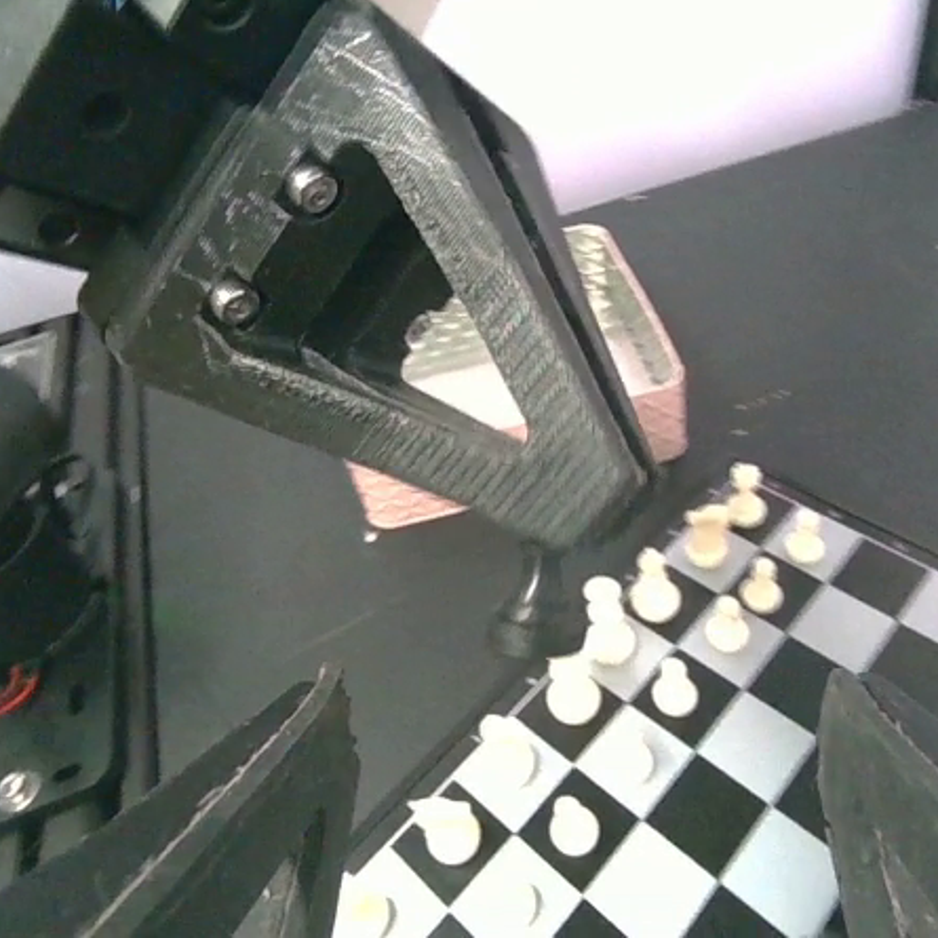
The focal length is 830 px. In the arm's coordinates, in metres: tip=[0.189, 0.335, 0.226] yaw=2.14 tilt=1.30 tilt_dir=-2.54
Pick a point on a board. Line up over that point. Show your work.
Board: pixel (713, 848)
Going straight down, the gripper lands: below the image
Offset right in the image ≈ 0.025 m
Offset up in the image ≈ 0.066 m
Image right, in the arm's axes = (cos(yaw), sin(yaw)) = (cos(2.14), sin(2.14)) = (-0.539, 0.842)
Image up, in the arm's axes = (-sin(yaw), cos(yaw)) = (-0.842, -0.539)
Move = offset right × image right + offset up × image up = 0.025 × (-0.539, 0.842) + 0.066 × (-0.842, -0.539) = (-0.069, -0.015) m
Target = tip + move = (0.189, 0.335) + (-0.069, -0.015) = (0.120, 0.320) m
Distance to move = √((-0.069)² + (-0.015)²) = 0.071 m
Already lined up (within 0.02 m)? 0.071 ≥ 0.02, so no
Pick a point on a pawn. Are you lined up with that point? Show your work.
Pawn: pixel (671, 694)
Going straight down, the gripper lands: below the image
Offset right in the image ≈ 0.015 m
Offset up in the image ≈ 0.118 m
Image right, in the arm's axes = (cos(yaw), sin(yaw)) = (cos(2.14), sin(2.14)) = (-0.539, 0.842)
Image up, in the arm's axes = (-sin(yaw), cos(yaw)) = (-0.842, -0.539)
Move = offset right × image right + offset up × image up = 0.015 × (-0.539, 0.842) + 0.118 × (-0.842, -0.539) = (-0.107, -0.051) m
Target = tip + move = (0.189, 0.335) + (-0.107, -0.051) = (0.082, 0.284) m
Distance to move = √((-0.107)² + (-0.051)²) = 0.119 m
Lined up (within 0.02 m)? 0.119 ≥ 0.02, so no
